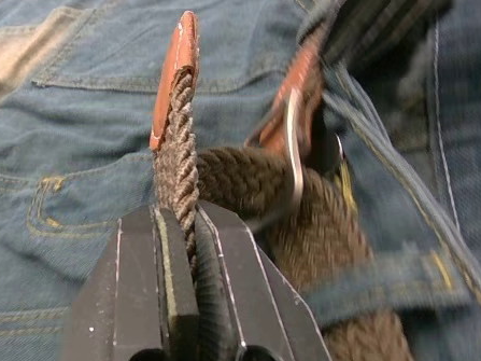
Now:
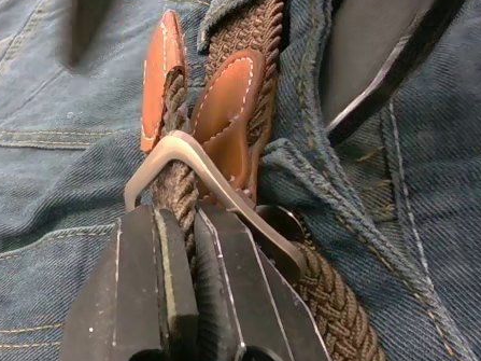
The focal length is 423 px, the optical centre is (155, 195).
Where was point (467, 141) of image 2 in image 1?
out of view
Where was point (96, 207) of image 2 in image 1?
hidden
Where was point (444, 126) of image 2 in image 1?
[478, 78]
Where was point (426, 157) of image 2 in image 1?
[459, 100]
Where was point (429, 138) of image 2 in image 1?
[464, 86]
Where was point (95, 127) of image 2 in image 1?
hidden
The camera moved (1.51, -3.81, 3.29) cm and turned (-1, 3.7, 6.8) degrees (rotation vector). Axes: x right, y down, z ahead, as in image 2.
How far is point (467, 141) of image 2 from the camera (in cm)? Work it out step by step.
Match in image 1: out of view, so can't triangulate
Estimated depth ≈ 12.2 cm
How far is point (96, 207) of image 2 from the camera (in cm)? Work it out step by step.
Match in image 1: hidden, so can't triangulate
Estimated depth ≈ 16.9 cm
